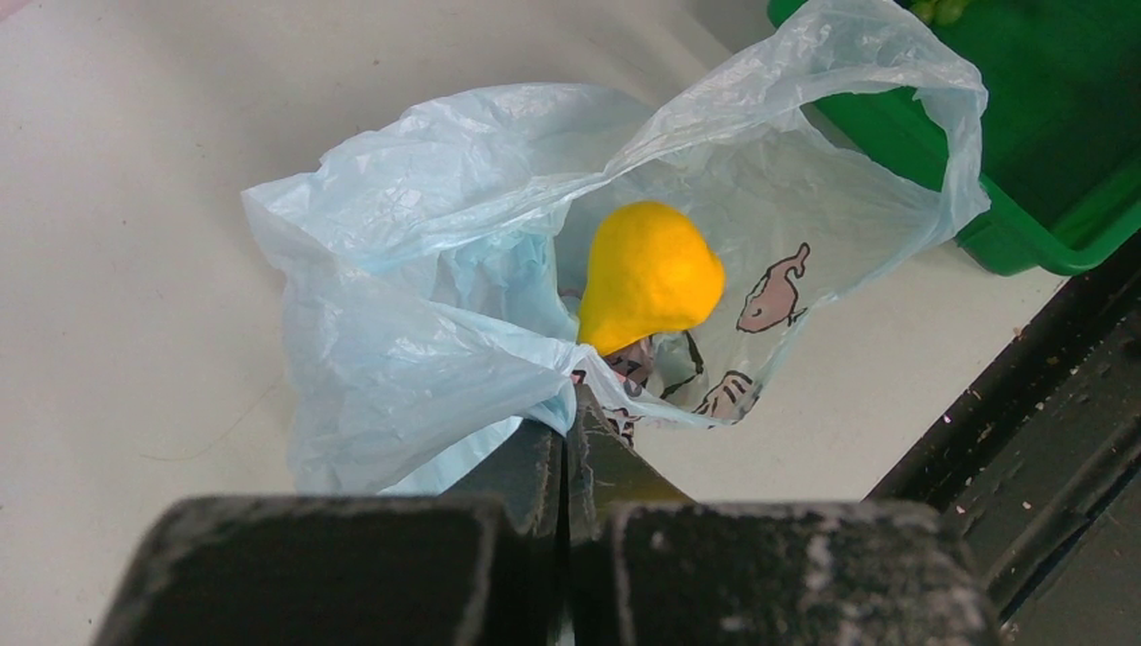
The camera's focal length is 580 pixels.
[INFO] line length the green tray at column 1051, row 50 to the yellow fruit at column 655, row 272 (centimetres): 37.3
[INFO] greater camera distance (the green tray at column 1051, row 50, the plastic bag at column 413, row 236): green tray
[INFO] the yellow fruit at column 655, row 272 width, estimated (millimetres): 68
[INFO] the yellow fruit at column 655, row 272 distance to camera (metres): 0.282
